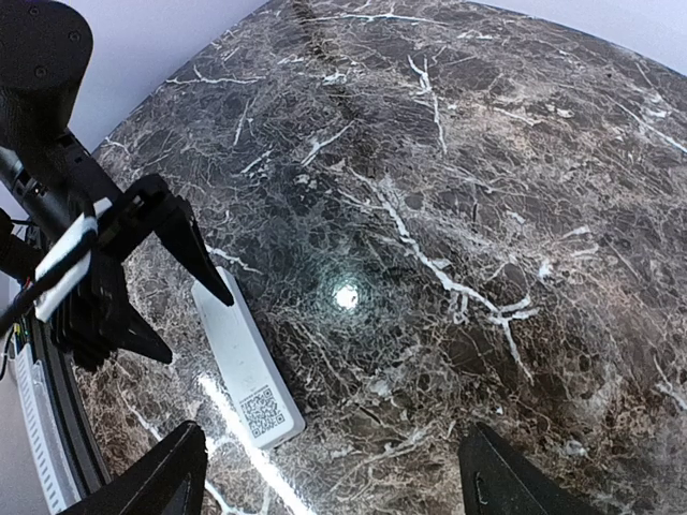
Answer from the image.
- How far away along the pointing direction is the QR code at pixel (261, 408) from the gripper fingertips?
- about 9.8 centimetres
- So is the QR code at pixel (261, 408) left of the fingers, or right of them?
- left
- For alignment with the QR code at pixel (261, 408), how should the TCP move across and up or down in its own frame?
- left by 4.8 centimetres and down by 9.8 centimetres
